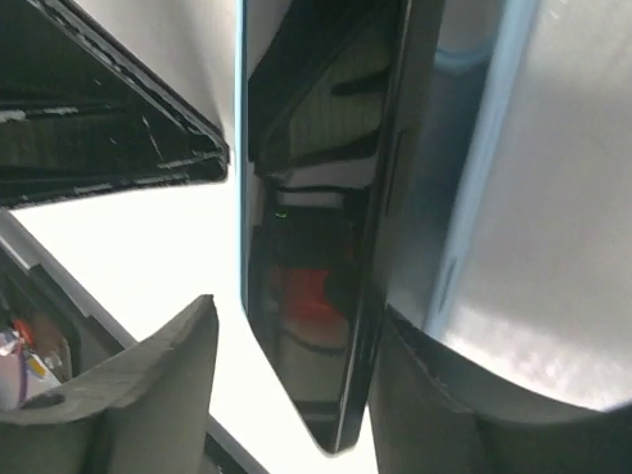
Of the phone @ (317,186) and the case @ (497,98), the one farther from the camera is the phone.
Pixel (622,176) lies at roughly 0.11 m from the camera.
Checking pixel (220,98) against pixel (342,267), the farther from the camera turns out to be pixel (220,98).
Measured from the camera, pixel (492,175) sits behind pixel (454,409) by 0.06 m.
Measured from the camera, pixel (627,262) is 0.11 m away.
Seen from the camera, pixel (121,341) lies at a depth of 0.30 m.
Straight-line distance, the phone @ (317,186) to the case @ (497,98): 0.05 m.
